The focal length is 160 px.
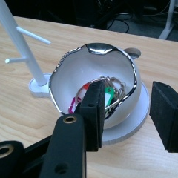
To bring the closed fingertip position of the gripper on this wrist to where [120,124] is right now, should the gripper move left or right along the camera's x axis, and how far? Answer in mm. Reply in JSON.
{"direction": "right", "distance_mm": 25}

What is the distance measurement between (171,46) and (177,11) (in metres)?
1.569

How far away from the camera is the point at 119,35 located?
453 mm

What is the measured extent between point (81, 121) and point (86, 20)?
173.9 centimetres

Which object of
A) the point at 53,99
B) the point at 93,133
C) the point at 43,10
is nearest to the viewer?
the point at 93,133

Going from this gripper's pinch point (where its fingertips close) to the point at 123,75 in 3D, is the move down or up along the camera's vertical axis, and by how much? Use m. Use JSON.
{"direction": "up", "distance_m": 0.031}

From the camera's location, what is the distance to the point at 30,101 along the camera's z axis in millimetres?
354

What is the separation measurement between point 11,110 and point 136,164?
0.857 ft

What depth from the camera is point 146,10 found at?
1.796 metres

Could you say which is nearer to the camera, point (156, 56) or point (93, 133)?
point (93, 133)

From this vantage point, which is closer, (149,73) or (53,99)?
(53,99)

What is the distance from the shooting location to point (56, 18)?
1516 mm

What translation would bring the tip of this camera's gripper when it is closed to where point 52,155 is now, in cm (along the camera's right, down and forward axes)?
(-3.8, 1.5, -5.6)

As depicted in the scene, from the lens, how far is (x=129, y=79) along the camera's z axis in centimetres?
26.6

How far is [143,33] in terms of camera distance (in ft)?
4.959

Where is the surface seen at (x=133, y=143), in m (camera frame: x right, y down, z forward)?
(0.071, 0.086, 0.247)

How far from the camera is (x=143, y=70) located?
34.8 cm

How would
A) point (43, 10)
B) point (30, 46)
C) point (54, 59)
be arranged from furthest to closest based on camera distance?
1. point (43, 10)
2. point (30, 46)
3. point (54, 59)

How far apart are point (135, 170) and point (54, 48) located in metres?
0.376

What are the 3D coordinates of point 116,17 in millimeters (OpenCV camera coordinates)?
(317, -815, 1803)

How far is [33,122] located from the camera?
1.045 feet

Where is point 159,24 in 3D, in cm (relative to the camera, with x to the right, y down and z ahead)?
(72.8, -67.2, 156.7)

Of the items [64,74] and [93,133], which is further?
[64,74]

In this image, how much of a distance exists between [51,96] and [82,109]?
0.171 meters

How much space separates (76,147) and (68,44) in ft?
1.468

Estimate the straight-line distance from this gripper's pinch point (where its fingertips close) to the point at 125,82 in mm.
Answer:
169

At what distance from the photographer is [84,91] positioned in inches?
11.66
